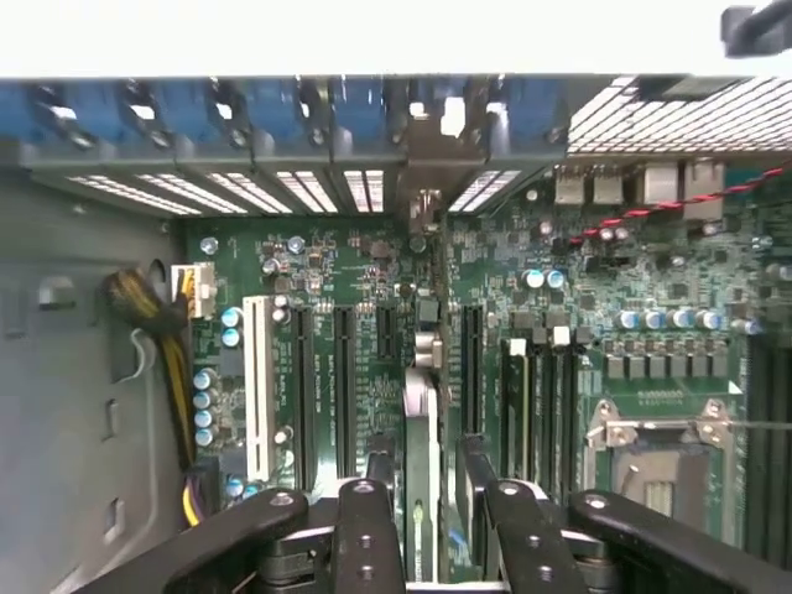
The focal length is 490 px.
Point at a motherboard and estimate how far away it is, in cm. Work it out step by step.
Pixel: (578, 333)
Opposite edges: (195, 416), (749, 350)
Size in pixels = sqrt((749 - 195)^2 + (416 - 350)^2) = 558 px
Physical size ≈ 27.7 cm
Distance from the camera = focal length * physical size / size in pixels = 490 * 27.7 / 558 = 24.3 cm
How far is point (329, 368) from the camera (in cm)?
23.9
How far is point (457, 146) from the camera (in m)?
0.129
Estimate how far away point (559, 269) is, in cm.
24.0
